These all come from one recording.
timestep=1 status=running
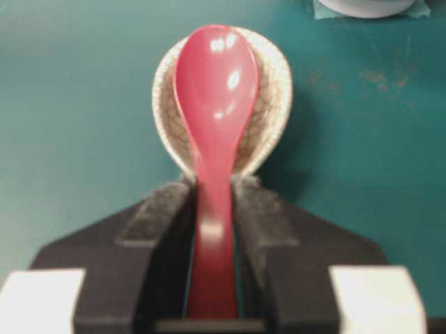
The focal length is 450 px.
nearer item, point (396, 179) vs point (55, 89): point (396, 179)
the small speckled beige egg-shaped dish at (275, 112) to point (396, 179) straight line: 6.3 cm
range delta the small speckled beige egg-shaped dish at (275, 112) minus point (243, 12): -7.0 cm
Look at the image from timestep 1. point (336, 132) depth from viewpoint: 22.0 cm
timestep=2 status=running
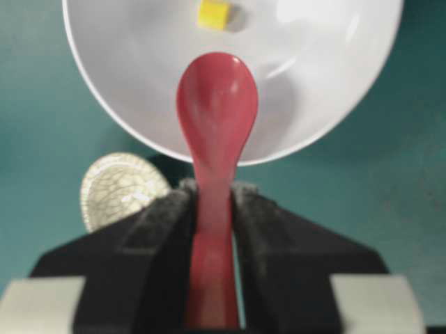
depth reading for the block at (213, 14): 22.2 cm
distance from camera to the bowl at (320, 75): 21.2 cm
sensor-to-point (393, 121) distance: 25.1 cm
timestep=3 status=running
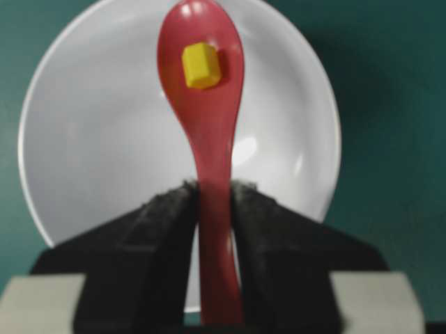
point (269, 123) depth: 24.3 cm
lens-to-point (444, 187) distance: 24.7 cm
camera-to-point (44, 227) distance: 21.7 cm
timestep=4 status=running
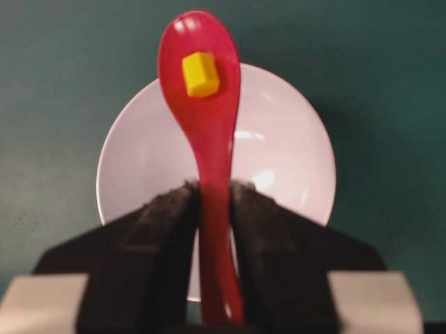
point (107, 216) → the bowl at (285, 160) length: 12.7 cm
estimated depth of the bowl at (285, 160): 31.6 cm
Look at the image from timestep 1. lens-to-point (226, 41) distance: 20.7 cm
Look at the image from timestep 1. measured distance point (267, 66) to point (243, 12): 7.5 cm
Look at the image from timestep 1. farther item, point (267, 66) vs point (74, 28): point (74, 28)
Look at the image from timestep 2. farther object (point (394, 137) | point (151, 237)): point (394, 137)
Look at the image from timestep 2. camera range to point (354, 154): 26.0 cm
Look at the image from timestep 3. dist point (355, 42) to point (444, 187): 9.4 cm
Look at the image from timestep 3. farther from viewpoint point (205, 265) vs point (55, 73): point (55, 73)
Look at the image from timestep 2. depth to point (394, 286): 7.6 cm
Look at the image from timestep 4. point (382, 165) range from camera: 32.6 cm
